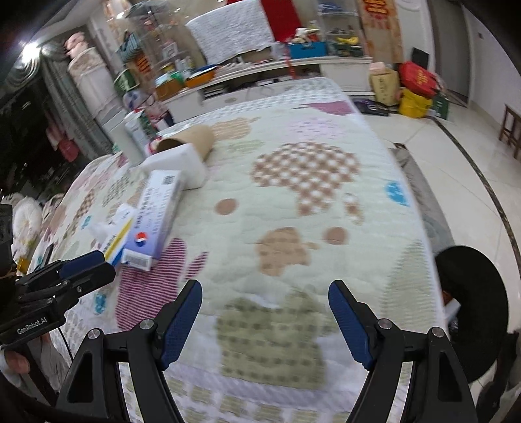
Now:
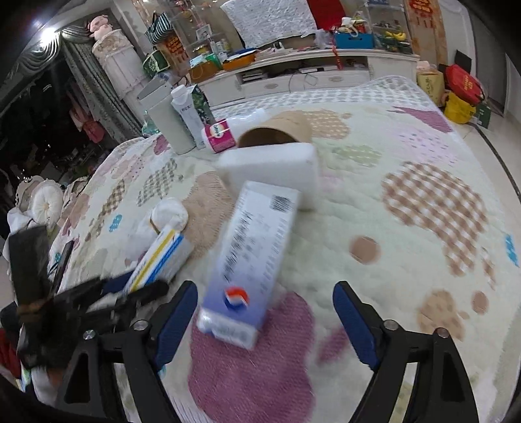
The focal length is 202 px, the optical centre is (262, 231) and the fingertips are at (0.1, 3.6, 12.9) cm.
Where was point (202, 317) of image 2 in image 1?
[124, 255]
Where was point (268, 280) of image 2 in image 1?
[157, 225]
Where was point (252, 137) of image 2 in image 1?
[162, 146]
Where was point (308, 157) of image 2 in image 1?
[184, 151]
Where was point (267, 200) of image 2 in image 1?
[161, 179]
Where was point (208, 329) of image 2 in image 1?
[127, 263]
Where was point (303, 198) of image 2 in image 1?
[186, 177]
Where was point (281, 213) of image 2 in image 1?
[168, 185]
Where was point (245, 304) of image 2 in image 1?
[145, 242]
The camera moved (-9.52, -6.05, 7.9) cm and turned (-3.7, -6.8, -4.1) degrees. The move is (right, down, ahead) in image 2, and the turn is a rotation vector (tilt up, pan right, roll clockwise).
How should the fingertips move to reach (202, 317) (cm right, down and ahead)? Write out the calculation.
Same point in image 1: (124, 255)
Lens distortion: large, but it mostly cancels out here
With the camera's turn undone = (124, 255) rotated by (3.7, 6.8, 4.1) degrees = (156, 232)
Shift in y = 232 − 317 = -85 px
Pixels from centre = 232 − 231 = 1 px
Depth = (focal length × move down − pixels from centre × move ahead) ÷ shift = (202 × (-6.05) − 1 × 7.9) ÷ (-85) = (-1222.1 − 7.9) ÷ (-85) = -1230 ÷ (-85) = 14.5 cm
Right of the camera ≈ -4.8 cm
Down from the camera ≈ 6.9 cm
Offset = (right, down, depth) − fingertips = (-4.8, 6.9, 14.5) − (0.1, 3.6, 12.9) = (-4.9, 3.3, 1.6) cm
If I closed now, would that point be between the fingertips? no
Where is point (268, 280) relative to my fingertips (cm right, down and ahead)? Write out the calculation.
Same point in image 1: (157, 225)
Lens distortion: too large to triangulate
Depth by eye ≈ 13.7 cm
Right of the camera = (x − centre x) × depth ÷ focal length = (268 − 262) × 13.7 ÷ 202 = 0.4 cm
Down from the camera = (y − centre y) × depth ÷ focal length = (280 − 231) × 13.7 ÷ 202 = 3.3 cm
Offset = (right, down, depth) − fingertips = (0.4, 3.3, 13.7) − (0.1, 3.6, 12.9) = (0.3, -0.3, 0.8) cm
If I closed now, would that point be between the fingertips? maybe
